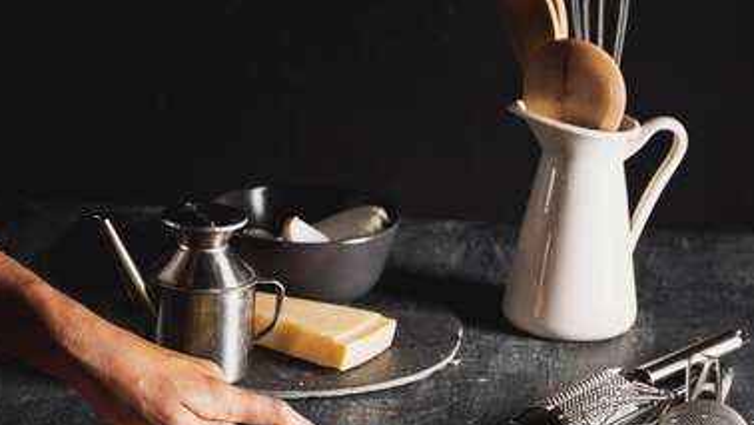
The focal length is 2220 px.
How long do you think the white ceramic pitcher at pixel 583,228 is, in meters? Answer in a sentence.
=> At its longest, the white ceramic pitcher at pixel 583,228 measures roughly 0.203 m.
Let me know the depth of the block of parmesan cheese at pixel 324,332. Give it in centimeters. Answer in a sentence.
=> From where the picture was taken, the block of parmesan cheese at pixel 324,332 is about 187.9 cm away.
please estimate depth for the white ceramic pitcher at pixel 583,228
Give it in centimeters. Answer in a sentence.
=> From where the picture was taken, the white ceramic pitcher at pixel 583,228 is about 192.2 cm away.
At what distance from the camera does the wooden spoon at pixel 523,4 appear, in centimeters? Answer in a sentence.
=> In this image, the depth of the wooden spoon at pixel 523,4 is roughly 186.9 cm.
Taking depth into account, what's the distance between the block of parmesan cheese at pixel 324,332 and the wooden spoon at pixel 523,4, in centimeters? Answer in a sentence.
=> As the crow flies, the block of parmesan cheese at pixel 324,332 to the wooden spoon at pixel 523,4 is 32.2 cm.
